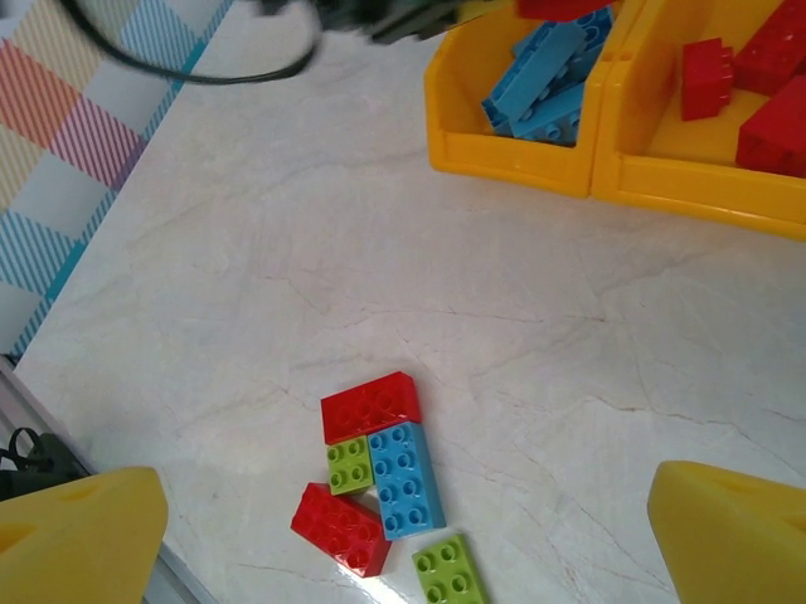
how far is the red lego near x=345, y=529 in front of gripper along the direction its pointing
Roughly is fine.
The remaining forward travel before the fingers are even with the red lego near x=345, y=529 is 14 centimetres.
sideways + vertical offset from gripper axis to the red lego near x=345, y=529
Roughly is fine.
The sideways and vertical offset from the gripper's axis to the red lego near x=345, y=529 is 3 centimetres left and 18 centimetres down.
